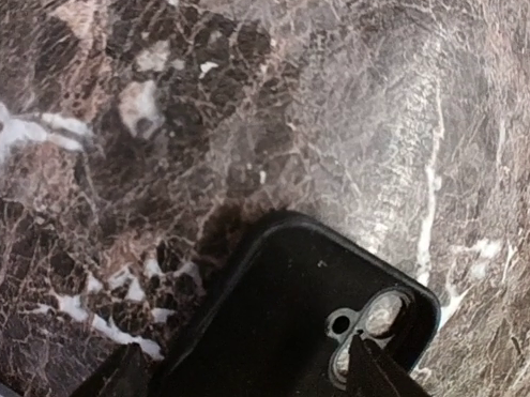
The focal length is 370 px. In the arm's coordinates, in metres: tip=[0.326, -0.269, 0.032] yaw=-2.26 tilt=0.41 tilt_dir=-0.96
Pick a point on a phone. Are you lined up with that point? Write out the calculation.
Phone: pixel (262, 355)
Where the gripper would land: (242, 341)
Offset right in the picture ≈ 0.006 m
Offset up in the picture ≈ -0.006 m
Picture right, in the arm's axes = (cos(yaw), sin(yaw)) = (cos(-2.26), sin(-2.26)) = (-0.636, -0.772)
Picture up, in the arm's axes = (-sin(yaw), cos(yaw)) = (0.772, -0.636)
Move = offset right * picture right + offset up * picture up = 0.006 * (-0.636, -0.772) + (-0.006) * (0.772, -0.636) = (-0.008, -0.001) m
Target = tip + move = (0.326, -0.269) + (-0.008, -0.001) = (0.318, -0.270) m
Distance to move = sqrt((-0.008)^2 + (-0.001)^2) = 0.008 m
Lined up (within 0.02 m)? 0.008 < 0.02, so yes
